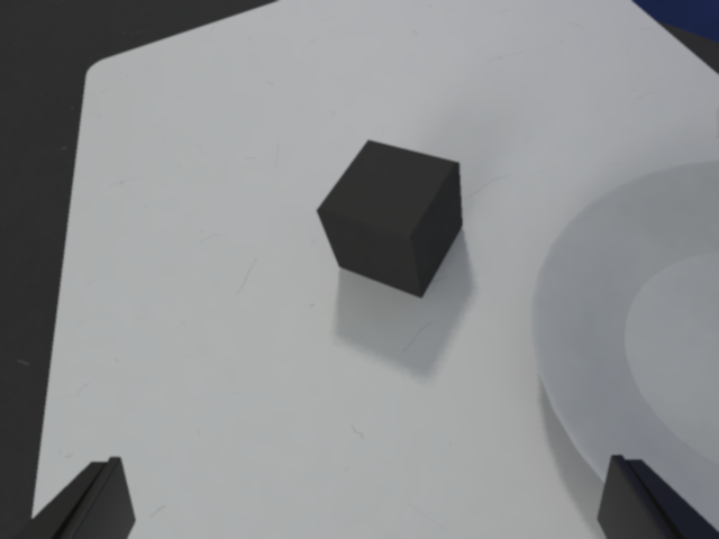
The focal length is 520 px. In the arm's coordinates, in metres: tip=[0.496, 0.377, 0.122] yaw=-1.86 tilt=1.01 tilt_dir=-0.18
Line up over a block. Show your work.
Block: at (393, 216)
Going straight down, the gripper lands: below the picture
Offset right in the picture: about -0.001 m
Offset up in the picture: about 0.135 m
Picture right, in the arm's axes = (cos(yaw), sin(yaw)) = (cos(-1.86), sin(-1.86)) = (-0.285, -0.958)
Picture up, in the arm's axes = (-sin(yaw), cos(yaw)) = (0.958, -0.285)
Move = offset right * picture right + offset up * picture up = -0.001 * (-0.285, -0.958) + 0.135 * (0.958, -0.285) = (0.130, -0.038) m
New position = tip + move = (0.496, 0.377) + (0.130, -0.038) = (0.626, 0.339) m
Distance to move = sqrt(0.130^2 + (-0.038)^2) = 0.135 m
Lined up to begin with (within 0.02 m)? 0.135 >= 0.02, so no
